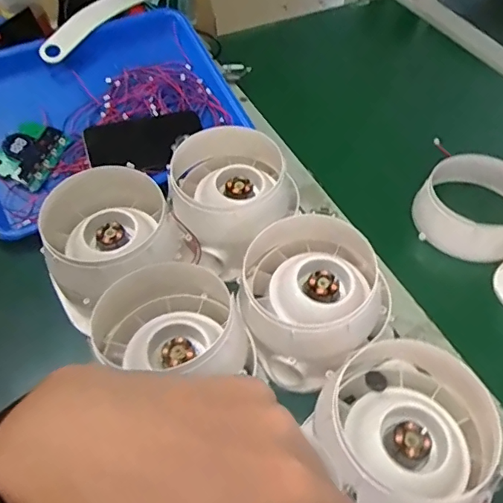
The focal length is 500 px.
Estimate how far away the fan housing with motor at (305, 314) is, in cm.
45.7
